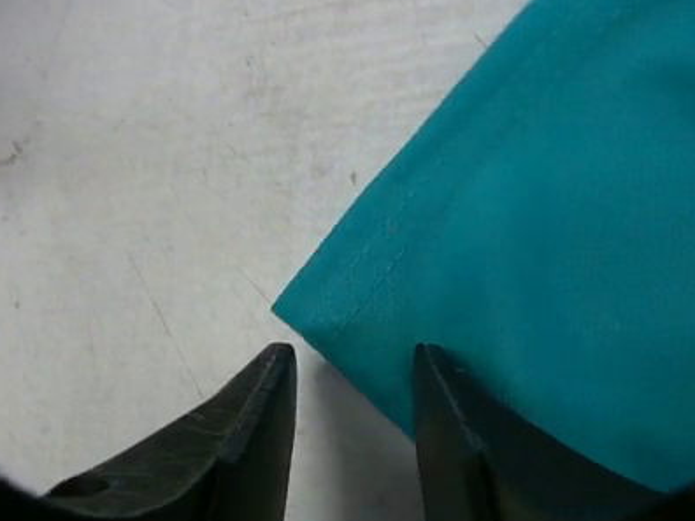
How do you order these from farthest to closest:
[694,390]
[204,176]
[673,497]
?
[204,176] > [694,390] > [673,497]

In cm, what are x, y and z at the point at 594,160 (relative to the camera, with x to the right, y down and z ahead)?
(4.6, -1.9, 12.7)

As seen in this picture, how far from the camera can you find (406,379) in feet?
0.459

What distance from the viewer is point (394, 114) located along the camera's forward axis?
15.2 cm

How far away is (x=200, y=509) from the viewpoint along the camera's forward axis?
76 millimetres

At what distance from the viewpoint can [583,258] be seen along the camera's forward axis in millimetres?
125

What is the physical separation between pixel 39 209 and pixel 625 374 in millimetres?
149

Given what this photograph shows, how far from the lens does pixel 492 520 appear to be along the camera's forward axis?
6.8 centimetres

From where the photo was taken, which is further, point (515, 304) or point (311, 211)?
point (311, 211)

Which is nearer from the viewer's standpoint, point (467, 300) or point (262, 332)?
point (467, 300)

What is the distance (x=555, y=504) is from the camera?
62mm

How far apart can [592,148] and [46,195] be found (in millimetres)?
137

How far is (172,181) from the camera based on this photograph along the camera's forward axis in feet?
0.558

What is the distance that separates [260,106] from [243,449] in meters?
0.092

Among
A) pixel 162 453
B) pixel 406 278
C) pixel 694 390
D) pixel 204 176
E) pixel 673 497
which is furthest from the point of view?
pixel 204 176

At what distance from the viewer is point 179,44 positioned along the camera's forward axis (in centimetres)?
17.5

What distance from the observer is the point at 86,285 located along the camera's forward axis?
17.5cm

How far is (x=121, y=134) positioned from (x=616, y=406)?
0.436ft

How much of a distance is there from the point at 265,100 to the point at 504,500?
0.121 metres

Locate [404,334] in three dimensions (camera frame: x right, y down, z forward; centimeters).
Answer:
(1.1, 1.5, 13.9)

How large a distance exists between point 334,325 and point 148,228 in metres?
0.057

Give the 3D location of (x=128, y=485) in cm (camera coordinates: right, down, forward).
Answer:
(-2.4, 2.4, 7.4)

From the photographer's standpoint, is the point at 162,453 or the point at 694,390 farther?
the point at 694,390
